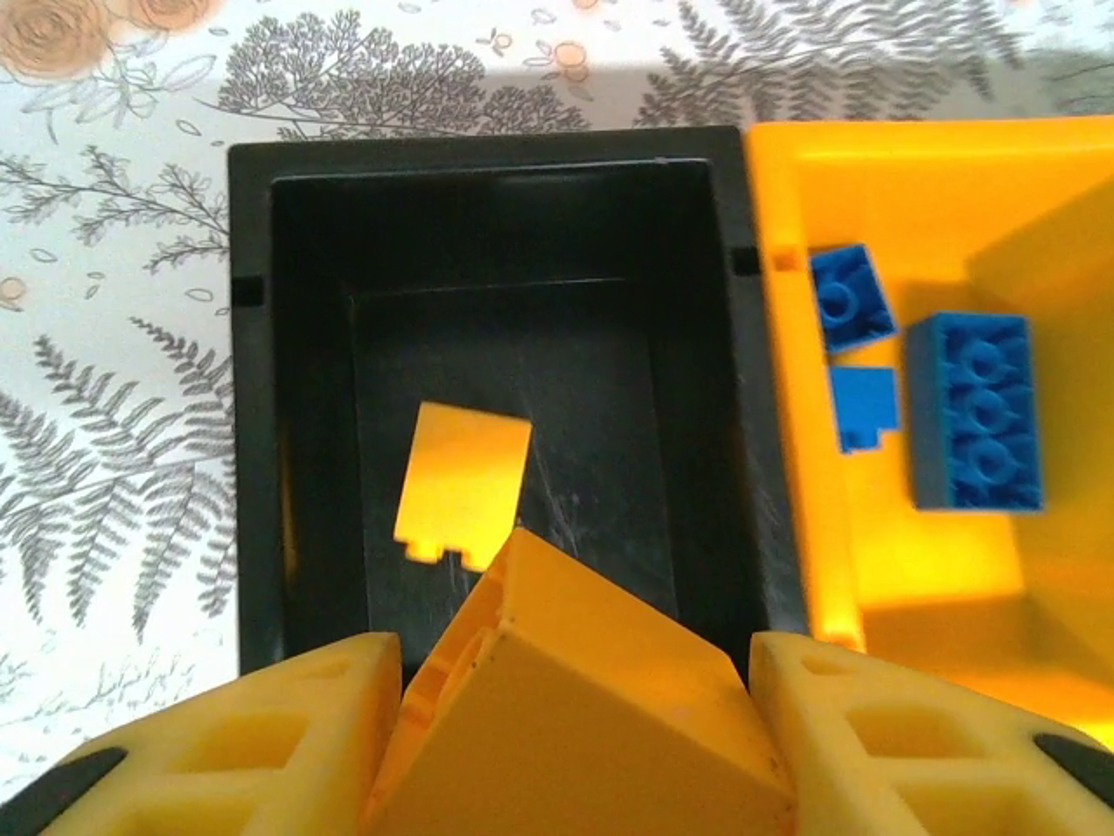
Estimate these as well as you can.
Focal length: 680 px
the yellow plastic brick located at (458, 505) - width - 3.1cm
depth to the black plastic bin located at (563, 283) - 23.1cm
camera depth of the yellow-orange bin located at (977, 216) - 20.5cm
